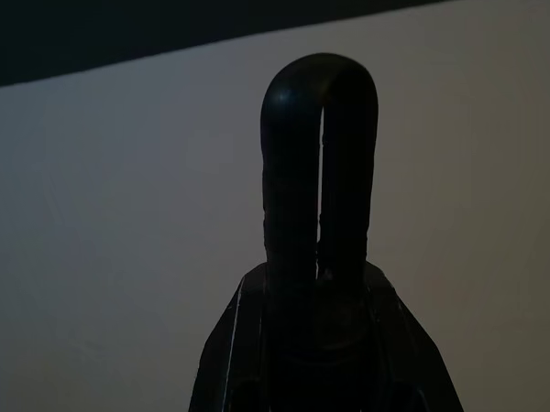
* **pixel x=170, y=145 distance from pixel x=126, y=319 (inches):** 7.3
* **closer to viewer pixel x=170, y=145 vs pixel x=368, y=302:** pixel x=368, y=302
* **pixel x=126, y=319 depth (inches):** 14.9
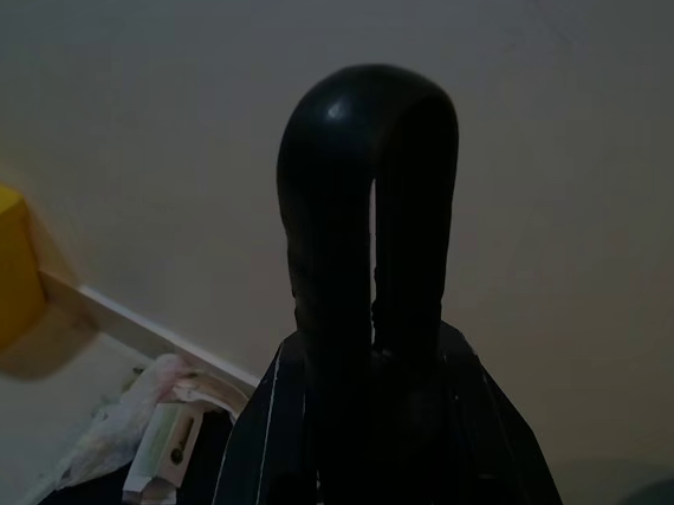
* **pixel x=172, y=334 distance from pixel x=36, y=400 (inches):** 9.3
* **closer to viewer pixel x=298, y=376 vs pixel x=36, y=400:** pixel x=298, y=376
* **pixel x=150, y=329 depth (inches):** 30.8
